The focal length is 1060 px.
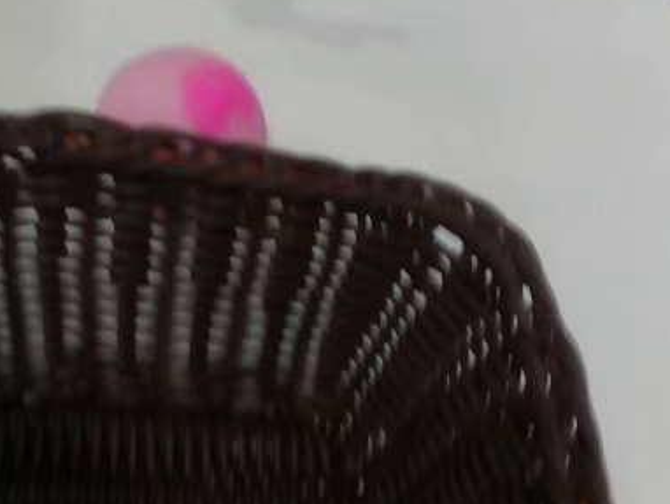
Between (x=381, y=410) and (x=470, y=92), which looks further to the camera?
(x=470, y=92)

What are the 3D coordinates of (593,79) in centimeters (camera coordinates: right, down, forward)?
(13.2, -8.8, 54.3)

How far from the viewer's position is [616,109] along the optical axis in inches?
20.82

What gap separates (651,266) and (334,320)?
0.573ft

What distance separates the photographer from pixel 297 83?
1.603ft

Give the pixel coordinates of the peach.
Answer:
(185,93)

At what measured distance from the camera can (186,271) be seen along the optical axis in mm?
327

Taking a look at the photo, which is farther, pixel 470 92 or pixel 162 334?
pixel 470 92

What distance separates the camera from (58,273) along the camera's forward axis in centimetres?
32.2

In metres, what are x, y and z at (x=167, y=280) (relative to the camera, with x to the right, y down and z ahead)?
(-0.052, 0.009, 0.329)

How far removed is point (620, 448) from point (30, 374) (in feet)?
0.678

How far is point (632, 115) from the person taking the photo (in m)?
0.530

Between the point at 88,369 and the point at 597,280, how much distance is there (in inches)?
8.39

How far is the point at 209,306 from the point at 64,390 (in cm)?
5.5

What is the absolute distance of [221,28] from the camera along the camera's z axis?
1.649 feet

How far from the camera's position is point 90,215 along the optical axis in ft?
1.016

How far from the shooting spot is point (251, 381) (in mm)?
362
